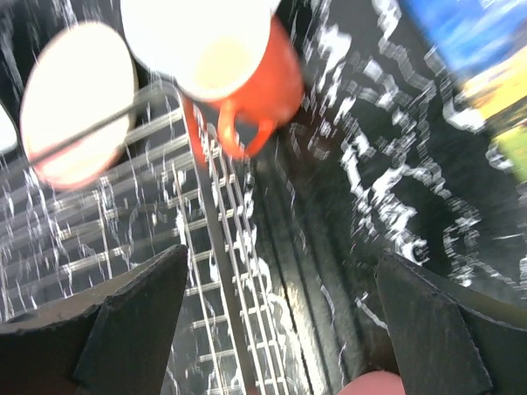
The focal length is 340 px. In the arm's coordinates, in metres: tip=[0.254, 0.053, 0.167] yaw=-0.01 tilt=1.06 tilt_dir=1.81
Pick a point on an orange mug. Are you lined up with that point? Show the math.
Orange mug: pixel (236, 61)
Going straight down, the gripper lands at: (356, 257)
Error right in the image ≈ -0.077 m
Error up in the image ≈ 0.159 m
Image right, in the arm's axes = (cos(yaw), sin(yaw)) = (cos(-0.01), sin(-0.01)) = (1.000, -0.010)
Image up, in the arm's axes = (-sin(yaw), cos(yaw)) = (0.010, 1.000)
Move = error right × image right + error up × image up = -0.077 × (1.000, -0.010) + 0.159 × (0.010, 1.000) = (-0.075, 0.160) m
New position = tip + move = (0.254, 0.053) + (-0.075, 0.160) = (0.179, 0.213) m
Distance to move = √((-0.075)² + 0.160²) = 0.177 m
Lined up (within 0.02 m)? 0.177 ≥ 0.02, so no
